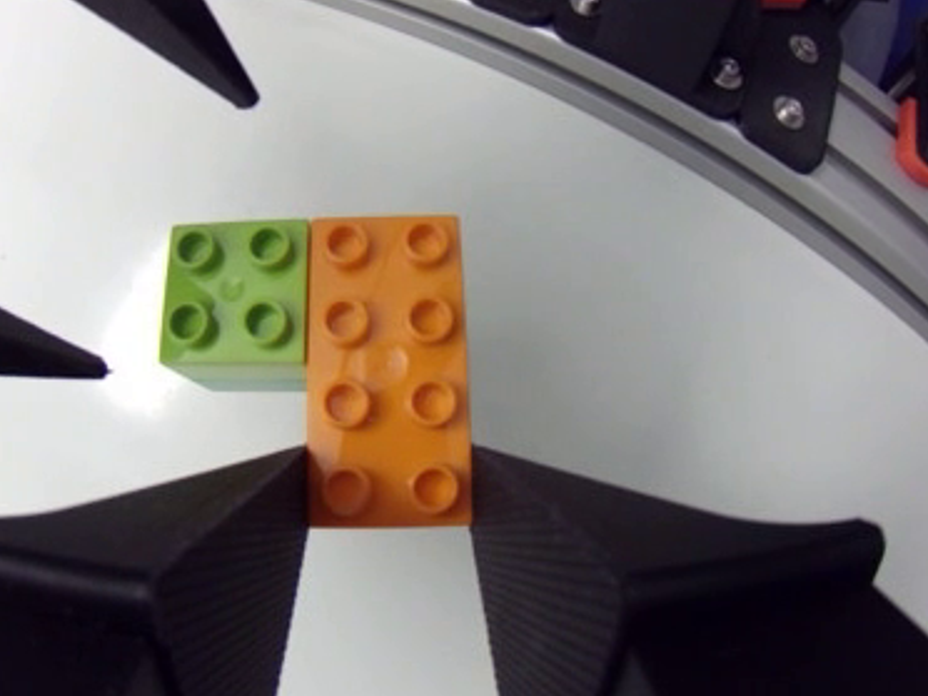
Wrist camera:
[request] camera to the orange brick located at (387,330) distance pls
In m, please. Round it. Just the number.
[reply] 0.11
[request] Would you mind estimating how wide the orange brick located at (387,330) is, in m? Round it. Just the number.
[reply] 0.03
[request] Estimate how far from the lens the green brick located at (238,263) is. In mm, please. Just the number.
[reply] 120
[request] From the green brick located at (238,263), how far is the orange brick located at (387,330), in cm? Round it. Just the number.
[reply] 4
